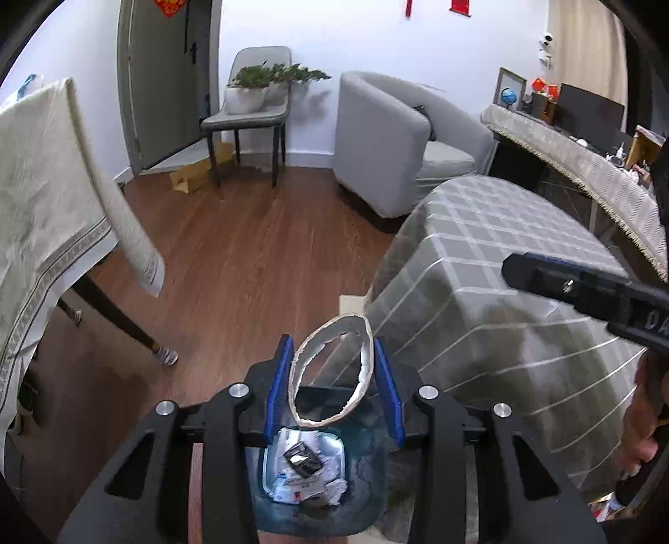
How far from the camera would you say the plant @ column 252, row 77 is? Answer: Approx. 33.4 inches.
Looking at this photo, is the grey armchair @ column 397, row 142 or the surface at column 169, row 339 farther from where the picture was taken? Answer: The grey armchair @ column 397, row 142.
The surface at column 202, row 252 or the grey checked tablecloth @ column 494, row 260, farther from camera? Answer: The surface at column 202, row 252.
Depth of the surface at column 192, row 421 from the viewer? Answer: Approx. 2.5 inches.
Not the pixel distance, the real one: how far is the grey checked tablecloth @ column 494, row 260 from the surface at column 464, row 420? Answer: Approx. 7.1 inches.
Find the depth of the surface at column 464, row 420. Answer: Approx. 2.5 inches.
